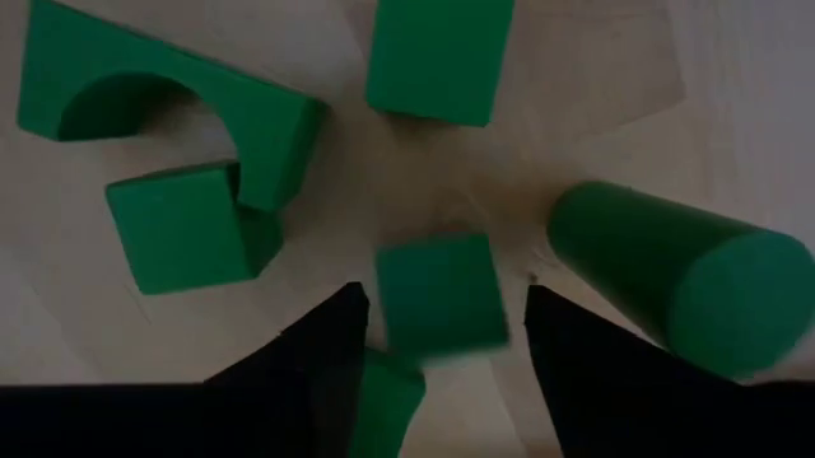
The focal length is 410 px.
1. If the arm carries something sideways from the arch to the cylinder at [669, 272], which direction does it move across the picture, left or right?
right
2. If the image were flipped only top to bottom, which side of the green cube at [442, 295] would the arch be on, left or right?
left
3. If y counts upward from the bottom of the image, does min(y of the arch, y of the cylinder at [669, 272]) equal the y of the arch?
no
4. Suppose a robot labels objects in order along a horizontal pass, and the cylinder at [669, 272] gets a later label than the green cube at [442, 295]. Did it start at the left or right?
left
